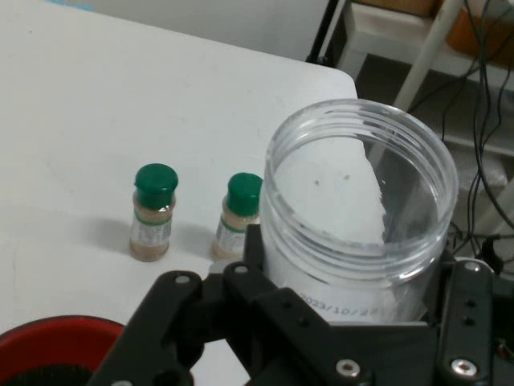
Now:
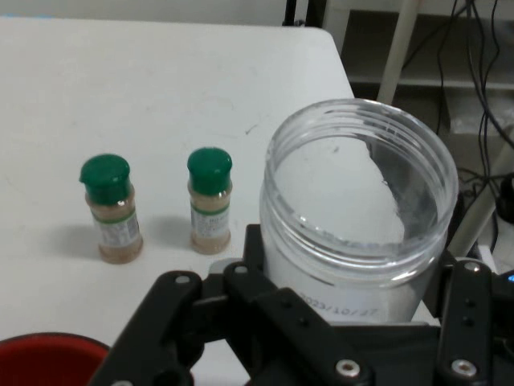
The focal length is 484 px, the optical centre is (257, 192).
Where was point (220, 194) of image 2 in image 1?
[250, 216]
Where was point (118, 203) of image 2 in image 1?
[161, 210]
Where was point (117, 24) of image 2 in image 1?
[161, 35]
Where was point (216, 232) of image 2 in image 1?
[239, 248]
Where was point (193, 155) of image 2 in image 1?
[233, 178]
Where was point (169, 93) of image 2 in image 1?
[203, 110]
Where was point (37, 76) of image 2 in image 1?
[83, 72]
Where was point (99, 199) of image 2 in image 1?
[145, 203]
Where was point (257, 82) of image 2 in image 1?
[283, 113]
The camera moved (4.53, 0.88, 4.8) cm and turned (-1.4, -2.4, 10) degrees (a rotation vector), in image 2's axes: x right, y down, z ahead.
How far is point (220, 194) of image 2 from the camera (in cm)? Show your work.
Match in image 1: (250, 216)
Lens distortion: small
Without the rotation = (250, 216) rotated by (1.4, 2.4, -10) degrees = (273, 203)
Parallax in x = 273 − 220 = 53 px
Pixels from centre = 273 − 257 = 16 px
Depth = (focal length × move right − pixels from centre × move ahead) / parallax = (484 × 4.53 − 16 × 4.8) / 53 = (2192.52 − 76.8) / 53 = 2115.72 / 53 = 39.9 cm
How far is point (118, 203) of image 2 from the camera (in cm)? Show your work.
Match in image 1: (161, 210)
Lens distortion: small
Without the rotation = (161, 210) rotated by (1.4, 2.4, -10) degrees = (185, 213)
Parallax in x = 185 − 118 = 67 px
Pixels from centre = 185 − 257 = -72 px
Depth = (focal length × move right − pixels from centre × move ahead) / parallax = (484 × 4.53 − (-72) × 4.8) / 67 = (2192.52 − (-345.6)) / 67 = 2538.12 / 67 = 37.9 cm
